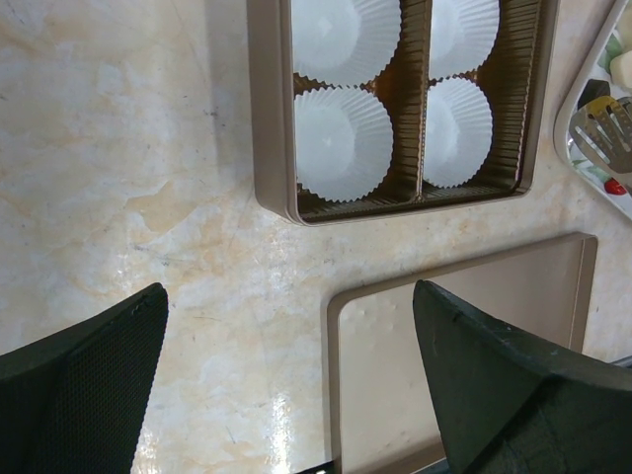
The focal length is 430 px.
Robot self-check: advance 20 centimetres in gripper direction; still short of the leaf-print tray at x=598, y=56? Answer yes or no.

yes

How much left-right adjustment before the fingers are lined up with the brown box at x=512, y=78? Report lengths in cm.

16.4 centimetres to the right to line up with the brown box at x=512, y=78.

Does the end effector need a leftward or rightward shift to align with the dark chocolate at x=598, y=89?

I'm going with right.

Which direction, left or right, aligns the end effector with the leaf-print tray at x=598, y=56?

My answer: right.

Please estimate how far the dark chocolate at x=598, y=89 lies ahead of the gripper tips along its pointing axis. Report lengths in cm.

It's 27.5 centimetres.

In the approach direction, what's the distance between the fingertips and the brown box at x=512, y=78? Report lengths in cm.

21.1 centimetres from the fingertips.

